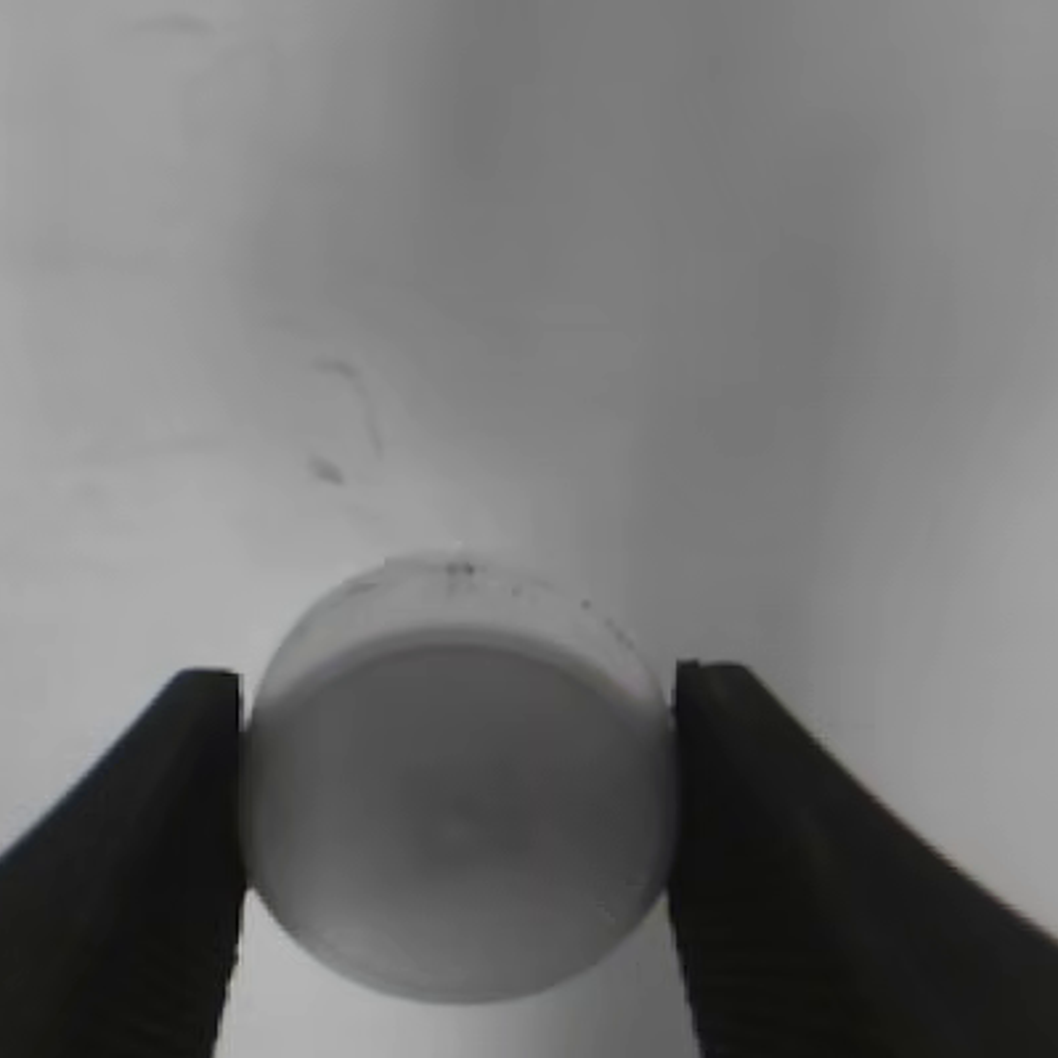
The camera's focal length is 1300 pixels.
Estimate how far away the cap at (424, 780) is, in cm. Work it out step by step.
Real span: about 3.7 cm
Edge pixels: (242, 780), (674, 780)
Apparent span = 674 - 242 = 432 px
Depth = focal length * real span / apparent span = 1300 * 3.7 / 432 = 11.1 cm
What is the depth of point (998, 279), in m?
0.17
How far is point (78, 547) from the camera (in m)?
0.18
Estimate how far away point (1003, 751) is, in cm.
18.9
